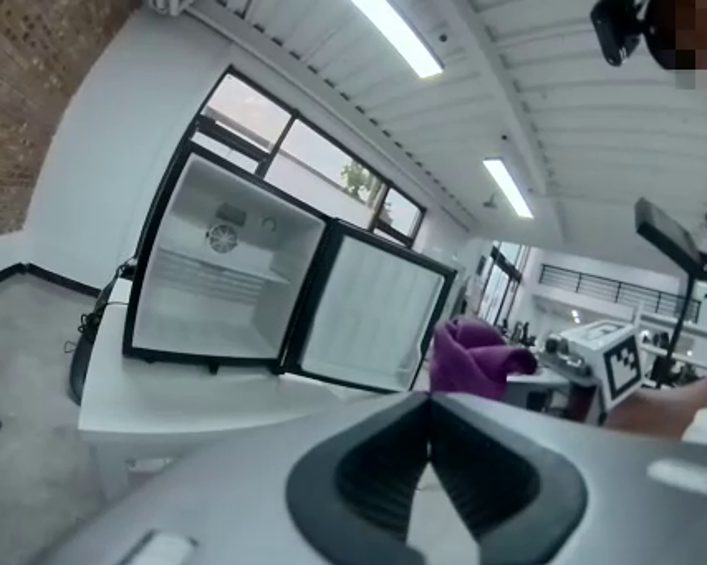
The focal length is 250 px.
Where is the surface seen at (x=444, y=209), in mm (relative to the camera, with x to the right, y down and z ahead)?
(1457, -1217, 3805)

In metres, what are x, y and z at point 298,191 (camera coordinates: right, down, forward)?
(-0.680, -1.072, 2.961)

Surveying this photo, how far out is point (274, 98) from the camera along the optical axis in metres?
2.430

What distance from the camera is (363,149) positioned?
3.039 meters

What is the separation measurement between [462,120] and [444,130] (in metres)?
0.294

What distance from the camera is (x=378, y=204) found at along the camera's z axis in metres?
3.561

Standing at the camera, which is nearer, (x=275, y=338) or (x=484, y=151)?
(x=275, y=338)

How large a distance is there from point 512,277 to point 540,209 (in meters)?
1.372

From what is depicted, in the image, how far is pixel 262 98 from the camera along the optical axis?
239.5 centimetres

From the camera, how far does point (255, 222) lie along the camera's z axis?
737 mm

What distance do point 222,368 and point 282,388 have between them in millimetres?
157

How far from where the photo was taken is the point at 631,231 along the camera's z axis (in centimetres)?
176.5

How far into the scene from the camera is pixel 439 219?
3.910 meters

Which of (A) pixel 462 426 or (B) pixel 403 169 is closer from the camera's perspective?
(A) pixel 462 426

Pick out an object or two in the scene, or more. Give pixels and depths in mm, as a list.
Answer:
- fridge [222,280]: 746 mm

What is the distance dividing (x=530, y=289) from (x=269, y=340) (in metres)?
4.191

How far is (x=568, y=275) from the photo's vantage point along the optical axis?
3025 mm

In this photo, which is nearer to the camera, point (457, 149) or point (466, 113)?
point (466, 113)
